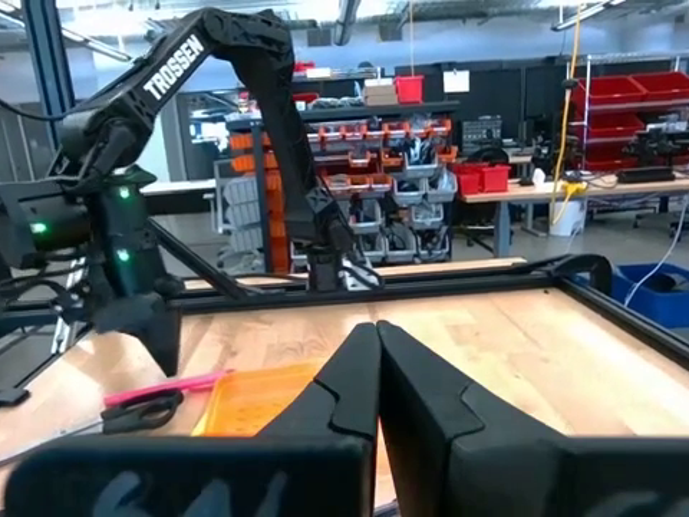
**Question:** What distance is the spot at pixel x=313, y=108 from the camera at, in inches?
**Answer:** The camera is 88.1 in from the spot at pixel x=313, y=108.

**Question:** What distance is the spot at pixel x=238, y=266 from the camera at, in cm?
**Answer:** I'd say 282.5 cm.

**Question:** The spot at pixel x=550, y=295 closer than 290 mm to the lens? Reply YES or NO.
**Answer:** NO

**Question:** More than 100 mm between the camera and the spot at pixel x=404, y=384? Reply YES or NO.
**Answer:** NO

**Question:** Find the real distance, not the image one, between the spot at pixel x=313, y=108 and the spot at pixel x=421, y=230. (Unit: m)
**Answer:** The distance is about 0.792 m.

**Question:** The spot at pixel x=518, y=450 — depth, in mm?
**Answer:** Approximately 43 mm.

